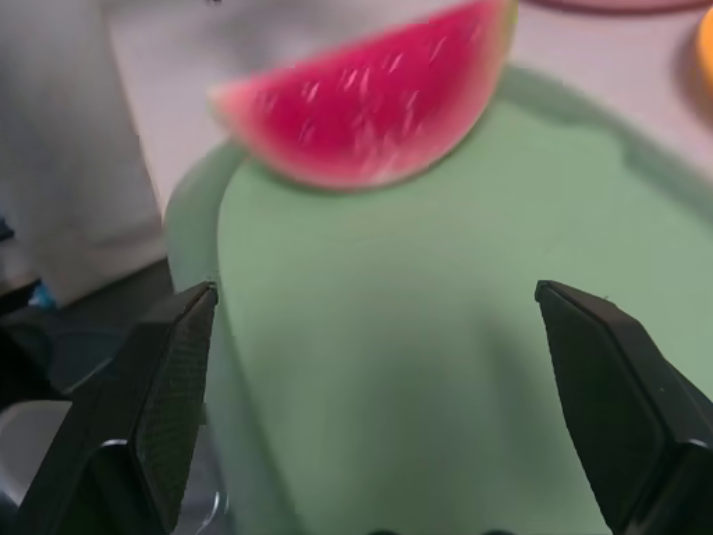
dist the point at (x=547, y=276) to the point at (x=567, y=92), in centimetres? About 12.0 cm.
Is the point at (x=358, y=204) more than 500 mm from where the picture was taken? nope
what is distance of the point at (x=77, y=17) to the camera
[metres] I'd estimate 0.771 m.
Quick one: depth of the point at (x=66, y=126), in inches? Around 34.0 in.
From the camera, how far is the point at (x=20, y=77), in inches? I'd estimate 31.1 in.
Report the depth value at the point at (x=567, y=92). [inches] The depth is 10.9 in.
